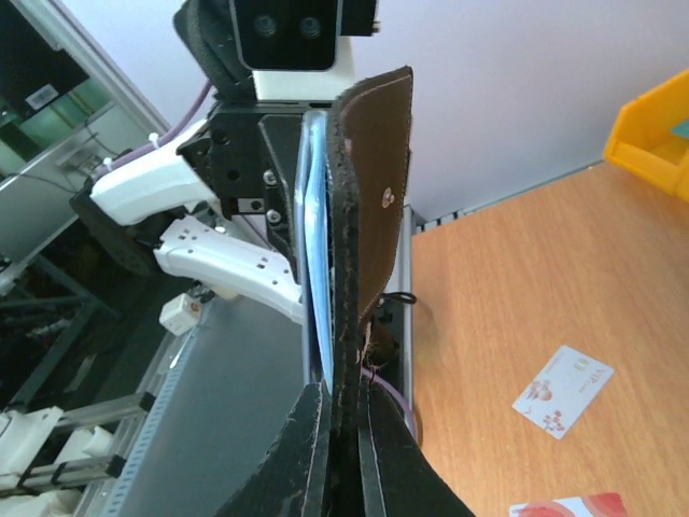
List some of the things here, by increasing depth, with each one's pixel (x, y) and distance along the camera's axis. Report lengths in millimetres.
- white card: [570, 381], 402 mm
- yellow plastic bin: [642, 141], 531 mm

